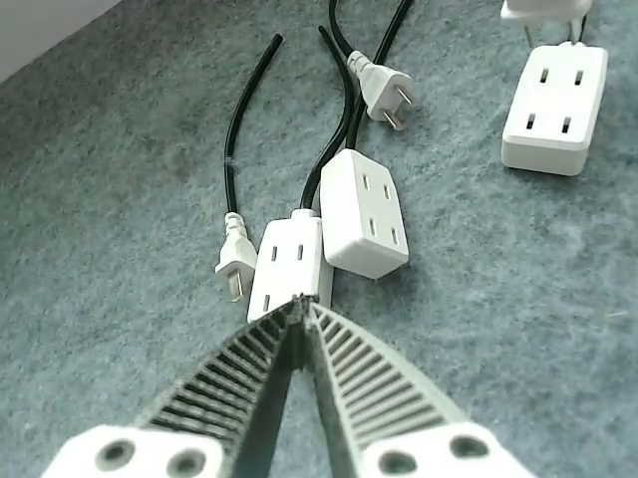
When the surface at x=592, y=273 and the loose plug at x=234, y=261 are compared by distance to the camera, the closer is the surface at x=592, y=273.
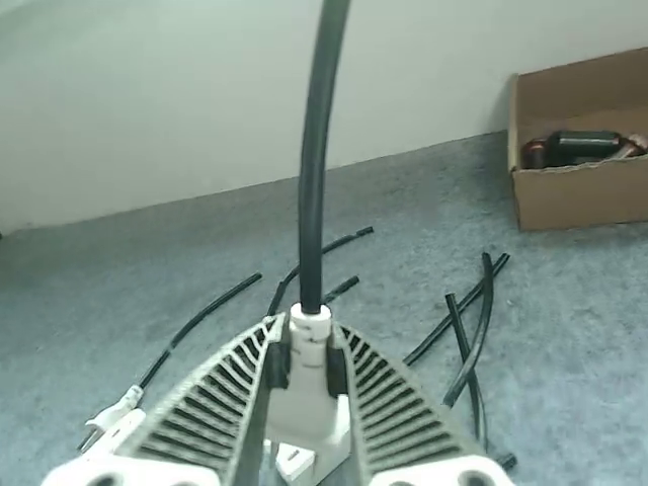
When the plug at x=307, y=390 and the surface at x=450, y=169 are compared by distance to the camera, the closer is the plug at x=307, y=390.
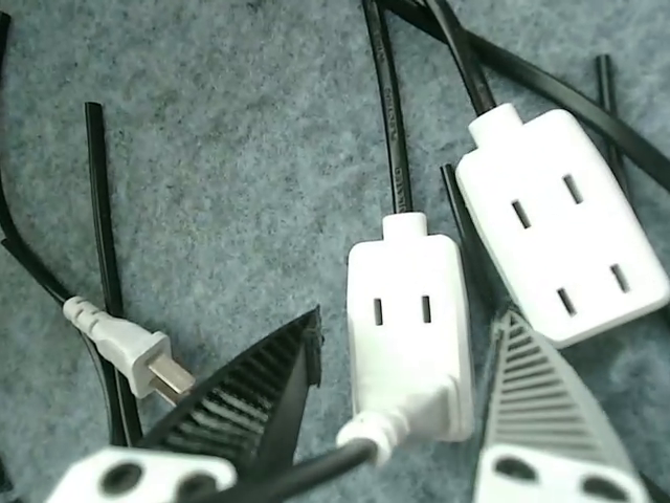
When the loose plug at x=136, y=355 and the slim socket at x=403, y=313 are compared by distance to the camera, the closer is the slim socket.
